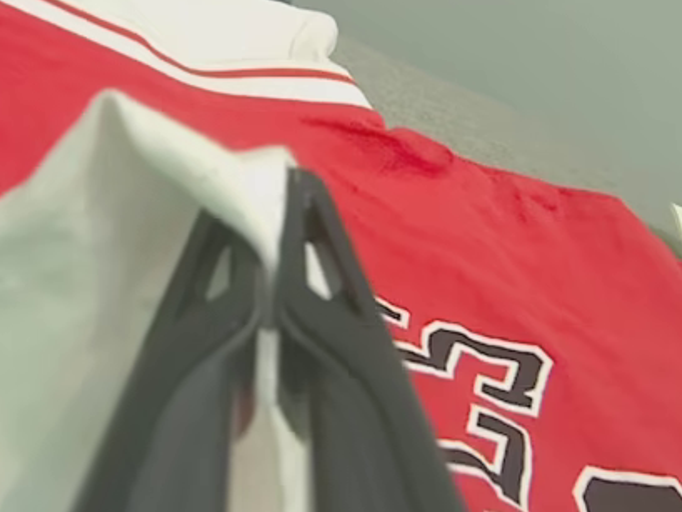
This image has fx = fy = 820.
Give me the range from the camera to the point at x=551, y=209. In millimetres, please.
About 299 mm

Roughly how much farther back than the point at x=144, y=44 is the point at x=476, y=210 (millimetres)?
About 49 mm

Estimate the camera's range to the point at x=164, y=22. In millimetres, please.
About 233 mm

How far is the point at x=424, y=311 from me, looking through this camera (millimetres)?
About 220 mm

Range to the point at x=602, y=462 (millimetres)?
About 226 mm

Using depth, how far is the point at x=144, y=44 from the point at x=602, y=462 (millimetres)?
About 164 mm

